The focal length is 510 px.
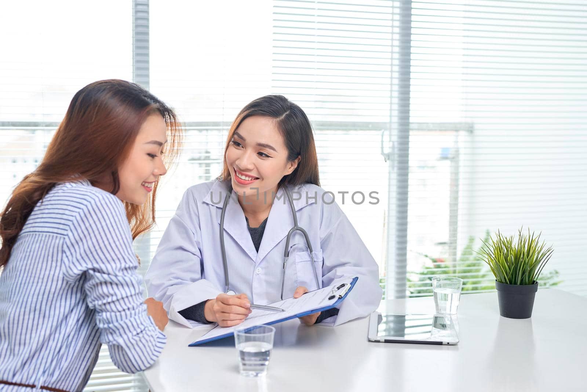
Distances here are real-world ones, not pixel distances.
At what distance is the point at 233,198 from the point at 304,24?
130 centimetres

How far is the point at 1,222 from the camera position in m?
1.11

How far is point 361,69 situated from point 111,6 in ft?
4.16

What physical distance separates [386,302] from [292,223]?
40 centimetres

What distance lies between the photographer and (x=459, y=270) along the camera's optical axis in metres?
2.95

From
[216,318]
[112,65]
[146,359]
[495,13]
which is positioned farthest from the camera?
[495,13]

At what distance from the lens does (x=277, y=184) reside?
175 centimetres

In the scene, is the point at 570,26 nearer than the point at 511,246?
No

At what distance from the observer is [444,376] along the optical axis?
3.52 feet

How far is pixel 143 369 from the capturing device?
105 centimetres

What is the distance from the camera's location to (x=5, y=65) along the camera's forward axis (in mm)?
2311

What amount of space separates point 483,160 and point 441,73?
553mm

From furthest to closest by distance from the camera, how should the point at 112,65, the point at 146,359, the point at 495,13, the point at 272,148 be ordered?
the point at 495,13 > the point at 112,65 > the point at 272,148 > the point at 146,359

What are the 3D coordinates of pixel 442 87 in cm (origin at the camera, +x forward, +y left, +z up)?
(284, -82, 60)

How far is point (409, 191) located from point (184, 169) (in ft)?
4.01

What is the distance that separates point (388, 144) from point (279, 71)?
2.34 feet

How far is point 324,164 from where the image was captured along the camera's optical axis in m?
2.72

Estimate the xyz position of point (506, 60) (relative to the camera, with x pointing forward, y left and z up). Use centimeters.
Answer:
(294, -121, 77)

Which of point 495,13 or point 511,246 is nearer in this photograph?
point 511,246

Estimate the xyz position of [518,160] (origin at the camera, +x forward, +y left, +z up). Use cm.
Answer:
(300, -131, 21)

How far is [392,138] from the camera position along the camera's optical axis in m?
2.80

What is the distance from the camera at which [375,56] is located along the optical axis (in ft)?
9.01
